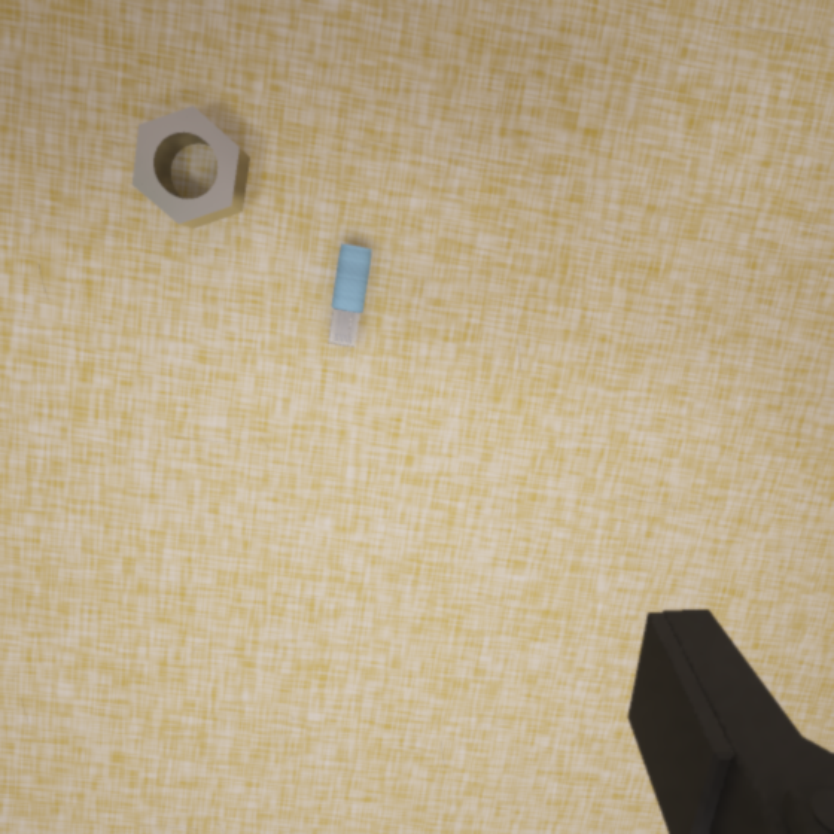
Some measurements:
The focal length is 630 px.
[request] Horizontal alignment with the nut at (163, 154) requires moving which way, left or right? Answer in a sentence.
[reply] In this image, the nut at (163, 154) sits on the gripper's left.
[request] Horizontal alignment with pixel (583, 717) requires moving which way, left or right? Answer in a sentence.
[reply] In this image, pixel (583, 717) sits on the gripper's right.
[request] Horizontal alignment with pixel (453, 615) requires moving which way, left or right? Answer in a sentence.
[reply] In this image, pixel (453, 615) sits on the gripper's right.
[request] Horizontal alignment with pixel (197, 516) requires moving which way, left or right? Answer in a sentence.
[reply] In this image, pixel (197, 516) sits on the gripper's left.
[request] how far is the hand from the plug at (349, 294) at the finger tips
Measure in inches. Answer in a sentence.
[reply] Right now, the plug at (349, 294) is 7.6 inches from the gripper tips.
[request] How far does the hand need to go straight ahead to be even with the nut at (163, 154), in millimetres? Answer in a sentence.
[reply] Only counting the approach direction, the nut at (163, 154) is forward of the fingertip plane by 201 millimetres.
